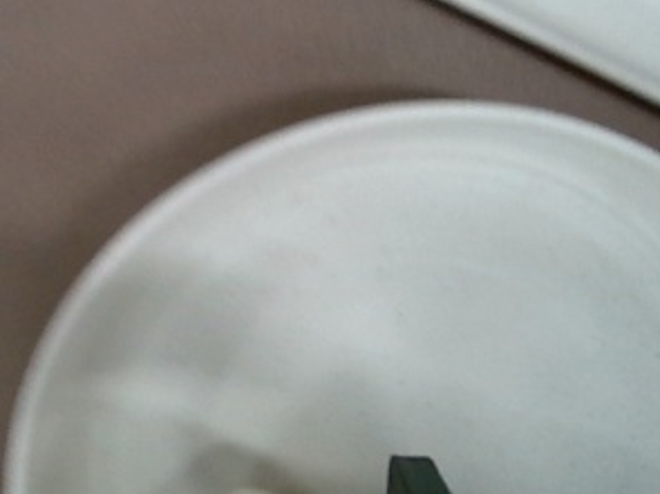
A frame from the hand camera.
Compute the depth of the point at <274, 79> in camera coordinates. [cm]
20.9 cm
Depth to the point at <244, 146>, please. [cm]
21.3 cm
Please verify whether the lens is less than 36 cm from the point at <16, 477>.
yes
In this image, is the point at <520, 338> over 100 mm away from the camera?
yes
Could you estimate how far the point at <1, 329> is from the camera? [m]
0.217 m
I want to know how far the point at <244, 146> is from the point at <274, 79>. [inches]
0.7 in
